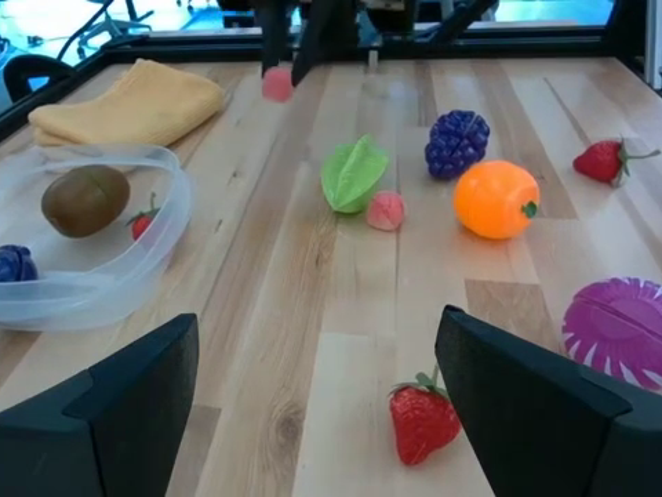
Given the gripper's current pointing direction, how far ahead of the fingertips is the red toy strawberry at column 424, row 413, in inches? 2.5 inches forward.
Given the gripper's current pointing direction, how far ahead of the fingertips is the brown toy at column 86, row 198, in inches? 8.6 inches forward.
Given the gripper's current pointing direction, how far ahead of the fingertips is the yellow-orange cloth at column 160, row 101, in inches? 16.8 inches forward.
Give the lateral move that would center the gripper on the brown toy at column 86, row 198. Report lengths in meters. 0.146 meters left, approximately.
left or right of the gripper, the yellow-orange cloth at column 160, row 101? My answer: left.
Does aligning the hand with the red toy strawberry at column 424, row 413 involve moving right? Yes
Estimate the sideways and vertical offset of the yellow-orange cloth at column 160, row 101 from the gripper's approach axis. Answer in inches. Shift 5.4 inches left and 1.8 inches up.
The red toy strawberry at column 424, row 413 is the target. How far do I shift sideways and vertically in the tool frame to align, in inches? You'd move 2.2 inches right and 3.1 inches down.
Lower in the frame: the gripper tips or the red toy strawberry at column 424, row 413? In the frame, the red toy strawberry at column 424, row 413 appears lower than the gripper tips.
